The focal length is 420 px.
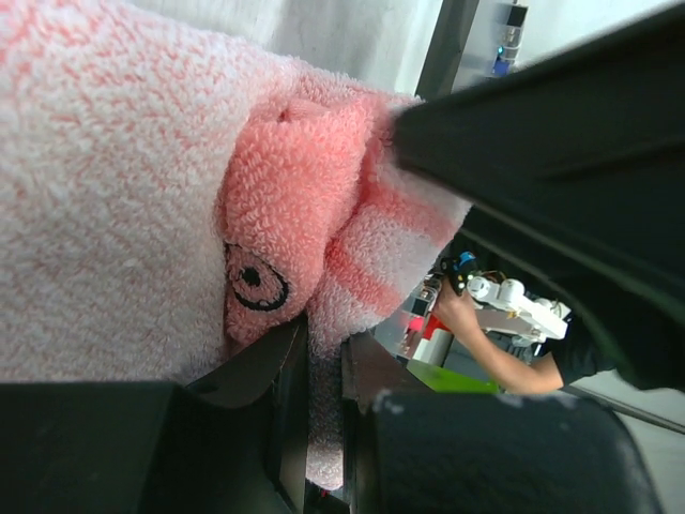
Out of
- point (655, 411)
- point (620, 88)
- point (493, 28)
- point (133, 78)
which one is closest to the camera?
point (133, 78)

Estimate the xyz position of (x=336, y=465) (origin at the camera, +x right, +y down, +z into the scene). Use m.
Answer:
(-0.001, 0.055, 0.112)

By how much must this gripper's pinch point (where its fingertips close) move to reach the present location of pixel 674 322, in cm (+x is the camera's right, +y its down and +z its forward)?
(12.5, 0.5, 0.0)

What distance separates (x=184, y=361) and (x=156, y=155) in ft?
0.171

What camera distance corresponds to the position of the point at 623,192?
8.7 centimetres

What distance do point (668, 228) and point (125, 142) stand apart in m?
0.102

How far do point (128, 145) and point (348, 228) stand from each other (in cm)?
5.5

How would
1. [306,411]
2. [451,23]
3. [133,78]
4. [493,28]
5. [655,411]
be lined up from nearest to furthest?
[133,78], [306,411], [451,23], [493,28], [655,411]

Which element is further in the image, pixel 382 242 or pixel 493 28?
pixel 493 28

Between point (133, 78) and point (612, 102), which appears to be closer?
point (133, 78)

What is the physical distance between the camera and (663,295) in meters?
0.082

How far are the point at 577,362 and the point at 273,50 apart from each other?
113.5 centimetres

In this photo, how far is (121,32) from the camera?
0.198ft

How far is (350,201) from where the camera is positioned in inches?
4.12

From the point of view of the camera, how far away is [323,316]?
11.0 cm

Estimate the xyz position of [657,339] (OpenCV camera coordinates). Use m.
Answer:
(0.115, 0.028, 0.151)

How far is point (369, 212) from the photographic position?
107 mm

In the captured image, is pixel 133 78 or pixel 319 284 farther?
pixel 319 284

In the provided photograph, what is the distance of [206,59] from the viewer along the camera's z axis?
0.235 feet

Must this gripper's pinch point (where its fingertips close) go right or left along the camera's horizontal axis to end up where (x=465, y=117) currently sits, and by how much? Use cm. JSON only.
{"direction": "right", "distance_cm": 3.4}

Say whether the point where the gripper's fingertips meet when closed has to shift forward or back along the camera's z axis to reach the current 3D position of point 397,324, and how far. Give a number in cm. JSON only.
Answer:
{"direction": "forward", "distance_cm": 48.7}

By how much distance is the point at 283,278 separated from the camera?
99 millimetres

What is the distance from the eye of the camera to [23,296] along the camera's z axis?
6.3 centimetres

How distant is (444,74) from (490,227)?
8.95 inches

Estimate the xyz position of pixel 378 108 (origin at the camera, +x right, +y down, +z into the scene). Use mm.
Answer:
(9, -37, 101)

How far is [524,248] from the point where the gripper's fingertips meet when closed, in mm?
77

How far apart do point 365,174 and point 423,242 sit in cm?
2.5
